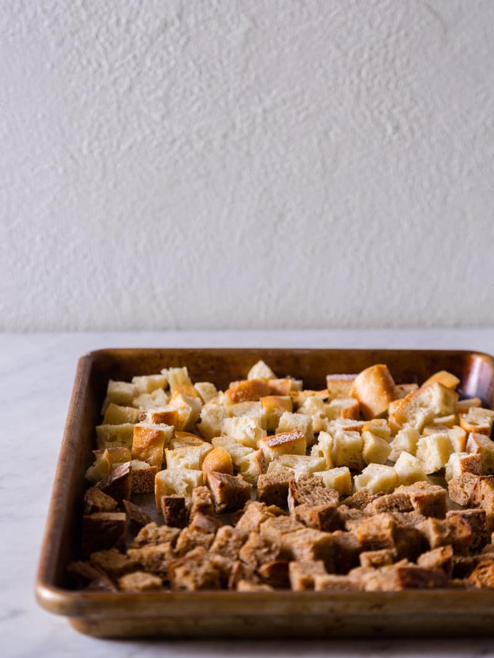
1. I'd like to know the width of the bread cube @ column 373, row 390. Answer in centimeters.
2.3 cm
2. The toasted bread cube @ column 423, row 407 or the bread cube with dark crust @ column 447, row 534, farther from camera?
the toasted bread cube
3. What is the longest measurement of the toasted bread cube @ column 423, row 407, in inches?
1.5 in
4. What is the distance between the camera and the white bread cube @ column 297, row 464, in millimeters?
621 mm
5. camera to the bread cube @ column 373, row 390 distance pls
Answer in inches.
26.9 in
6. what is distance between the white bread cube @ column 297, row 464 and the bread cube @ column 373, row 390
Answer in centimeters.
8.4 cm
